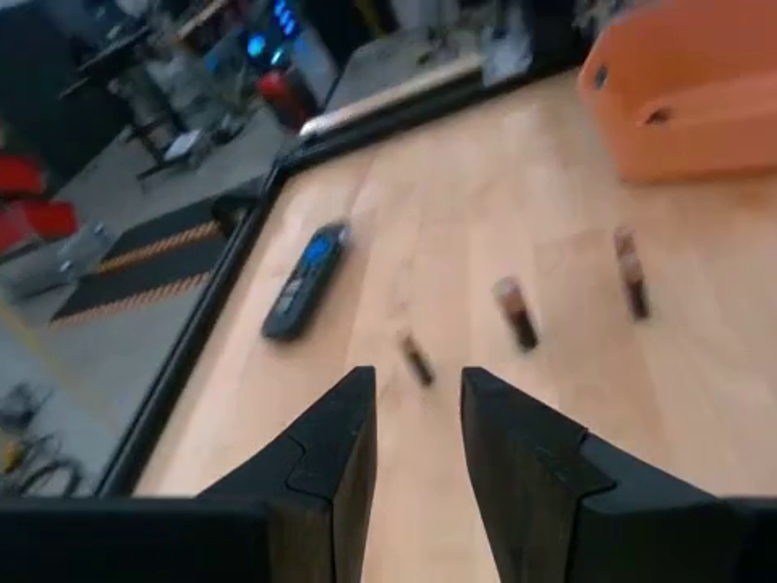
From the tips of the fingers, how far forward along the approach axis is the black-and-copper battery at x=509, y=289?
(A) 177 mm
(B) 98 mm
(A) 177 mm
I need the approach-axis distance from the fingertips to the black remote at x=297, y=305.
(A) 297 mm
(B) 460 mm
(A) 297 mm
Gripper needs to go left or right to reach the black remote at x=297, y=305?
(A) right
(B) left
(B) left
